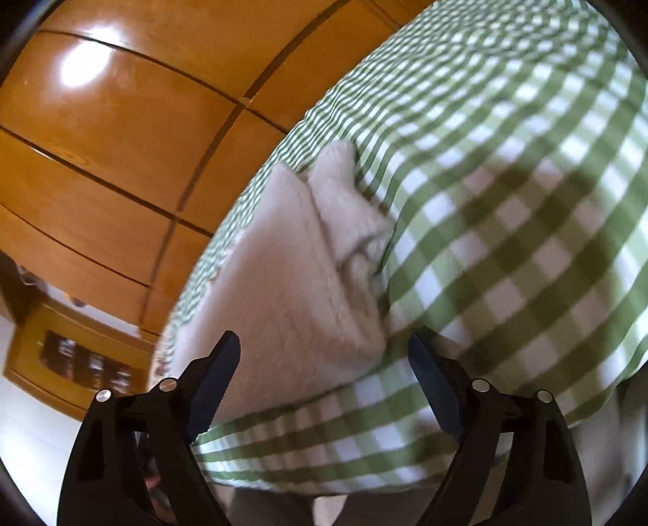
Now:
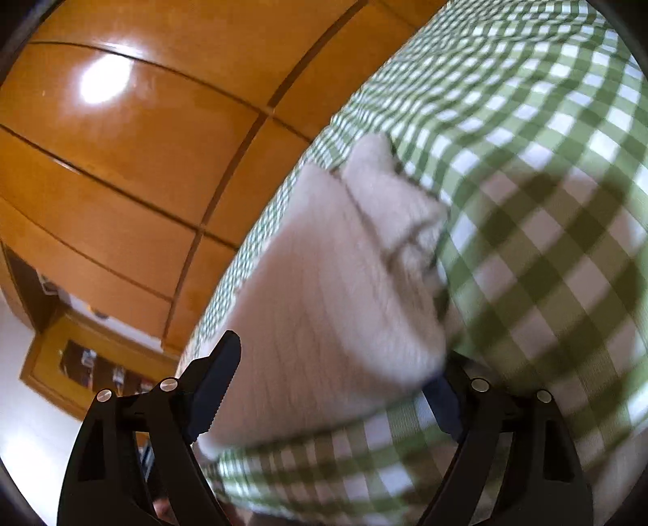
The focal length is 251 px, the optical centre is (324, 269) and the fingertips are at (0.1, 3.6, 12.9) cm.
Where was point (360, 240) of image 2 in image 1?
[318, 249]
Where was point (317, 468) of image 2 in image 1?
[285, 441]
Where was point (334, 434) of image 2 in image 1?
[297, 411]
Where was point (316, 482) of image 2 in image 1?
[285, 453]
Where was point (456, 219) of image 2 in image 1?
[401, 232]
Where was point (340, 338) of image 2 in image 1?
[300, 334]
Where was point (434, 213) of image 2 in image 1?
[380, 229]
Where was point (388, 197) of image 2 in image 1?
[344, 212]
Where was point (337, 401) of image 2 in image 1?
[298, 385]
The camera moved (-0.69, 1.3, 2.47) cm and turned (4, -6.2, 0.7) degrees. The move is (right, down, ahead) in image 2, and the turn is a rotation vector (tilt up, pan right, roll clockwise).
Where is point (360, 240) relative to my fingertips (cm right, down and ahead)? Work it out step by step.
Same point in image 1: (318, 249)
Lens distortion: small
Corrected for the turn = (318, 249) rotated by (-4, 6.2, -0.7) degrees = (345, 266)
Shift in y = 266 - 240 = 26 px
Pixels from centre = 266 - 269 = -3 px
Depth = (focal length * move down - pixels from centre * move ahead) / shift = (251 * 1.3 - (-3) * 2.47) / 26 = (326.3 - (-7.41)) / 26 = 333.71 / 26 = 12.8 cm
Right of the camera = (x - centre x) * depth / focal length = (360 - 324) * 12.8 / 251 = 1.8 cm
Down from the camera = (y - centre y) * depth / focal length = (240 - 269) * 12.8 / 251 = -1.5 cm
From the fingertips = (right, down, depth) - fingertips = (1.8, -1.5, 12.8) - (0.1, 3.6, 12.9) = (1.7, -5.1, -0.1) cm
Between the fingers? no
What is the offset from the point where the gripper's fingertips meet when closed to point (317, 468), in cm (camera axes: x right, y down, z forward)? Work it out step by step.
Same point in image 1: (285, 441)
Lens distortion: too large to triangulate
Estimated depth: about 11.4 cm
Right of the camera: about -0.4 cm
Down from the camera: about 11.8 cm
From the fingertips = (right, down, depth) - fingertips = (-0.4, 11.8, 11.4) - (0.1, 3.6, 12.9) = (-0.5, 8.2, -1.5) cm
Between the fingers? no
